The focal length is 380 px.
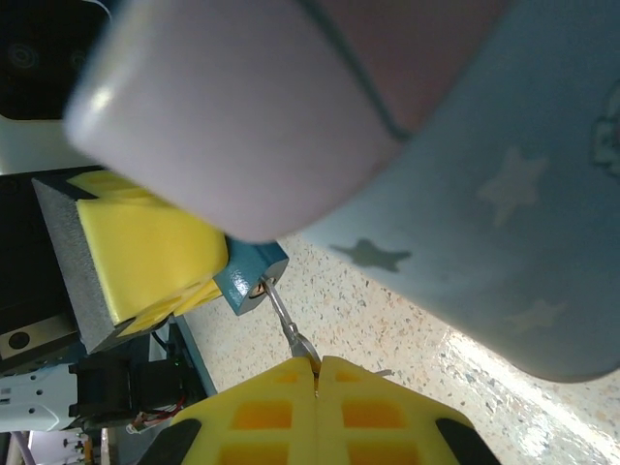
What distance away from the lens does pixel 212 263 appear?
0.099 meters

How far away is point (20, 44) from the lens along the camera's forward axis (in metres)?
0.126

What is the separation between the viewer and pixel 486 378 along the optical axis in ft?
0.481

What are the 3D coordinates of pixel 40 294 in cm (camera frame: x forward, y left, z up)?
(13.4, 9.7, -2.1)

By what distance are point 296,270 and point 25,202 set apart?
0.573 feet

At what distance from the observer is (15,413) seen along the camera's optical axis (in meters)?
0.395

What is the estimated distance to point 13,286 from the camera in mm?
127

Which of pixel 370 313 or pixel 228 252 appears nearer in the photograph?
pixel 228 252

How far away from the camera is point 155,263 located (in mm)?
96

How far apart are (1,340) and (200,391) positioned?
15.60 inches

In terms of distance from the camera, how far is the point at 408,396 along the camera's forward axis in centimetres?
7.0

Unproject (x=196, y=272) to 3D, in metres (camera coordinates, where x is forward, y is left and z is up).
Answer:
(0.098, 0.030, -0.009)

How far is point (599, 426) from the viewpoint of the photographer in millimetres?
115

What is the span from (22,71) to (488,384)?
0.203 m

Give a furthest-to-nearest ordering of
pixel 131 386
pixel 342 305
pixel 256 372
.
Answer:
pixel 131 386, pixel 256 372, pixel 342 305

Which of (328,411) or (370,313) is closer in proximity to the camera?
(328,411)

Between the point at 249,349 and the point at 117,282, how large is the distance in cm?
27.2

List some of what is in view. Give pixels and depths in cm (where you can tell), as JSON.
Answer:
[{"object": "tin", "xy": [465, 193]}, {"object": "keyhole", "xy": [261, 287], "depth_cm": 10.4}]
